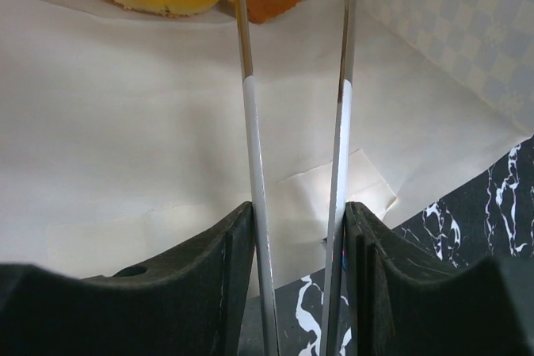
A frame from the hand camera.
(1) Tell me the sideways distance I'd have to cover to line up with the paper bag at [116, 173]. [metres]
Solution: The side-to-side move that centers the gripper on the paper bag is 0.123 m left.
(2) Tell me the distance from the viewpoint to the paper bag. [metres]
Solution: The depth at the paper bag is 0.223 m.
